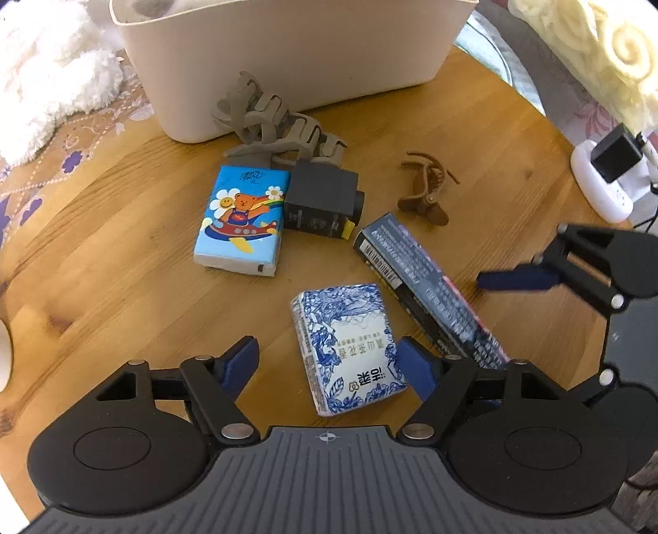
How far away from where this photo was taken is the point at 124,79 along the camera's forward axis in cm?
22.9

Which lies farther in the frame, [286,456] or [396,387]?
[396,387]

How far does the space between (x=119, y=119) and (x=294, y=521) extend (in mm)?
327

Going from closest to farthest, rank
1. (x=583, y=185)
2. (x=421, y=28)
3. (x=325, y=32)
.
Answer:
(x=325, y=32), (x=421, y=28), (x=583, y=185)

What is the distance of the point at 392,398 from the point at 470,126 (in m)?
0.27

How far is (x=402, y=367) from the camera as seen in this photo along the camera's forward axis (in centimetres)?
13.5

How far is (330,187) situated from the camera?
0.582 feet

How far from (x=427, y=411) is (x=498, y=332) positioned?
16.5 centimetres

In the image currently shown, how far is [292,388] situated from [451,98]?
1.062 ft

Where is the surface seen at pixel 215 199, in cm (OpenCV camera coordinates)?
(-7.1, -4.8, 17.8)

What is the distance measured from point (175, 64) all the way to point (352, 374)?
0.20 metres

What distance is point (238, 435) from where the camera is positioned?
0.198ft

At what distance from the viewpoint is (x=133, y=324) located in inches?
6.62

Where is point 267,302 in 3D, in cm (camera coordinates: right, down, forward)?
(-3.8, 1.5, 18.6)

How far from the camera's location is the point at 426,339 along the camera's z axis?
18.9 cm

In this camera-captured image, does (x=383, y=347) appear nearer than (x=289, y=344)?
Yes

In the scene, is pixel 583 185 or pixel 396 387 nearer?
pixel 396 387

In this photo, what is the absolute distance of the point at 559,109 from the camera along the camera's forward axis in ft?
1.75

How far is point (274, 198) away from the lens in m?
0.18

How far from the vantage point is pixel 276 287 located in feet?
0.62

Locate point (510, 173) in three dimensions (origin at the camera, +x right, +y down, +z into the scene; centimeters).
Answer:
(17.8, -10.2, 25.6)

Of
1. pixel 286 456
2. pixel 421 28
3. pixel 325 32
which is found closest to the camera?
pixel 286 456

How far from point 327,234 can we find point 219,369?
0.12 m
